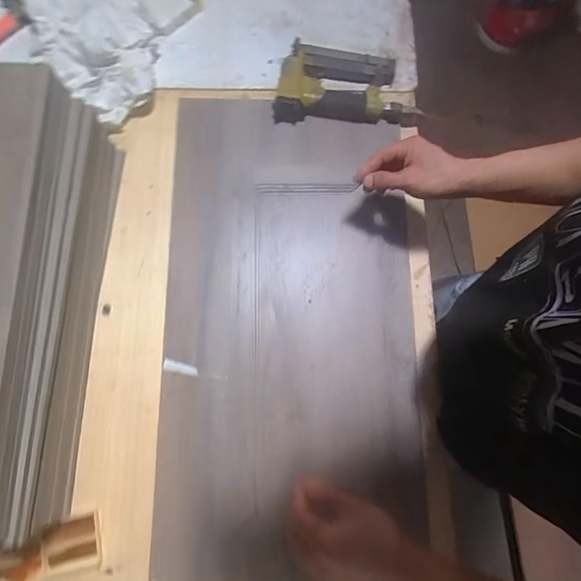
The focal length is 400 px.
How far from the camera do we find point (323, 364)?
575mm

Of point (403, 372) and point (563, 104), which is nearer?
point (403, 372)

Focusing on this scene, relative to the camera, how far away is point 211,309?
0.580 metres

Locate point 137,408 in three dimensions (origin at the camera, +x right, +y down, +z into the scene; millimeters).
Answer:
(-221, 171, 573)

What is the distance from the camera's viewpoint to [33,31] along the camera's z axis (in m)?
0.681

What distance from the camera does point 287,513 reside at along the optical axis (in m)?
0.514

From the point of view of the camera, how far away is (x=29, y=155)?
524mm

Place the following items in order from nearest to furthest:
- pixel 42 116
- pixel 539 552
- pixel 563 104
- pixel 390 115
pixel 42 116
pixel 390 115
pixel 539 552
pixel 563 104

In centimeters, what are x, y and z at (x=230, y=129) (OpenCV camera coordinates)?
(-10.0, -26.9, 66.4)

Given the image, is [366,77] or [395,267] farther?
[366,77]

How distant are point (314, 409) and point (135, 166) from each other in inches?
18.64

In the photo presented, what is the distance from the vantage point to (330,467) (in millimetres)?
539

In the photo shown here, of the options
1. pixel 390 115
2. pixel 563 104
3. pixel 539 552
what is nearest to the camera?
pixel 390 115

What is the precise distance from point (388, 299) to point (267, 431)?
0.864 ft

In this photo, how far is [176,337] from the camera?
0.577 meters

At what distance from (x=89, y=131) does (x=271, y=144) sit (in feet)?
0.916

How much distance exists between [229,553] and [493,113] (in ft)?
6.267

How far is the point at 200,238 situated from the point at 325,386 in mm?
283

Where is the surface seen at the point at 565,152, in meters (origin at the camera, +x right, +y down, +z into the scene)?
(0.305, -0.153, 0.440)

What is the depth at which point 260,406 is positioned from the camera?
1.833ft

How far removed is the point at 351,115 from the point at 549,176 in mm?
324

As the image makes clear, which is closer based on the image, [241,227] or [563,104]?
[241,227]

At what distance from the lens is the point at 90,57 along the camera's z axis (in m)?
0.624
